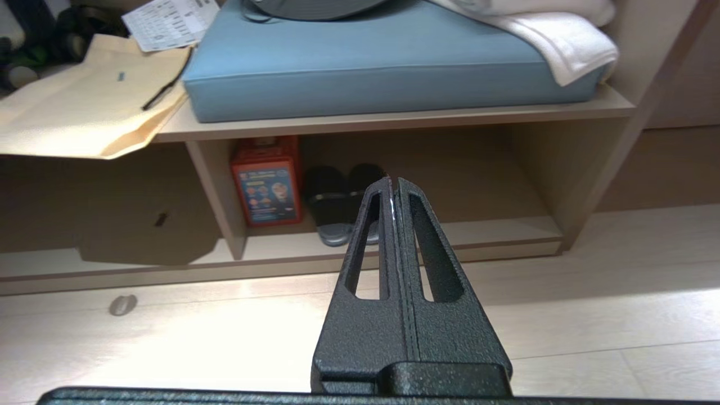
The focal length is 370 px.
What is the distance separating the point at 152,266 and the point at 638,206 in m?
1.330

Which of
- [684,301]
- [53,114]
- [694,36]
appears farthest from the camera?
[684,301]

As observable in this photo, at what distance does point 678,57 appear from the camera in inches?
23.39

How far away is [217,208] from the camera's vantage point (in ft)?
2.413

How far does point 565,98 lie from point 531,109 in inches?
2.54

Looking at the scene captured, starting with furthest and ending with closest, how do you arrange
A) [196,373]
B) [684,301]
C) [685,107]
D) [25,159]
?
[685,107] → [25,159] → [684,301] → [196,373]

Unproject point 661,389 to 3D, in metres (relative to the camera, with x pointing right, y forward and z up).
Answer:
(0.591, 0.715, -0.366)

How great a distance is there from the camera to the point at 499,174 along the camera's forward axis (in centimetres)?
106.3

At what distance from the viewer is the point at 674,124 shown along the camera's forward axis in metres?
1.323

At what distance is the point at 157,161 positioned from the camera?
111.0cm

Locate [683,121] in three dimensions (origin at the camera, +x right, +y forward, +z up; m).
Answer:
(1.165, 1.315, 0.299)

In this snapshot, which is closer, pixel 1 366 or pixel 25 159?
pixel 1 366

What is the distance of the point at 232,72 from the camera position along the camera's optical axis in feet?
1.909

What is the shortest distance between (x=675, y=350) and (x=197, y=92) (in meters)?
1.071

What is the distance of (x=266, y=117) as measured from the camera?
62.8 centimetres

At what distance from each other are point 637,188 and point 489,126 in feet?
1.588

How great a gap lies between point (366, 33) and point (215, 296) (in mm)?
673

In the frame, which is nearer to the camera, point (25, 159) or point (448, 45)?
point (448, 45)

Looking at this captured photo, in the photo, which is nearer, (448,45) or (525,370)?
(448,45)

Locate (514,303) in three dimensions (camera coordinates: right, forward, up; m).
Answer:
(0.359, 0.854, -0.231)

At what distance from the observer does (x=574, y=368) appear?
74.6 centimetres

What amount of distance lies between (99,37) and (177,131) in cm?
43.9

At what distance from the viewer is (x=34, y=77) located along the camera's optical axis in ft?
2.317
